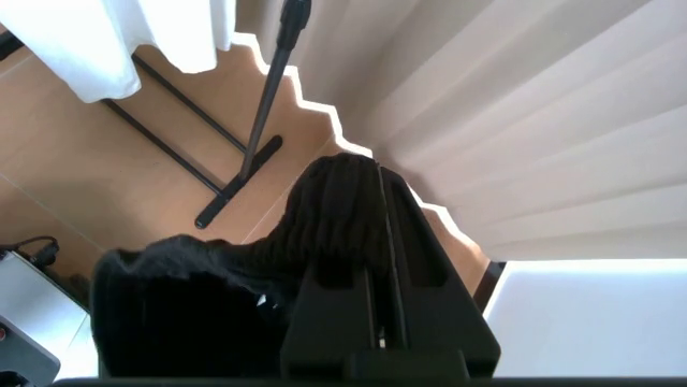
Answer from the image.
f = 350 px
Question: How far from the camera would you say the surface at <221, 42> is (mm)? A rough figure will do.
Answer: ~795 mm

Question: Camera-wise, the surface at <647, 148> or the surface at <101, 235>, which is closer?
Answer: the surface at <647, 148>

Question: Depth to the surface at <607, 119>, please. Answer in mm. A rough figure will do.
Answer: ~688 mm

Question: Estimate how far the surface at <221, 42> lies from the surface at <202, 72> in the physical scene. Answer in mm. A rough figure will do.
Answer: ~410 mm

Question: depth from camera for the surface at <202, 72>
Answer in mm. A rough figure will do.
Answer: ~1154 mm

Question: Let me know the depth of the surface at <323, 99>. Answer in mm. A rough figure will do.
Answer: ~1217 mm

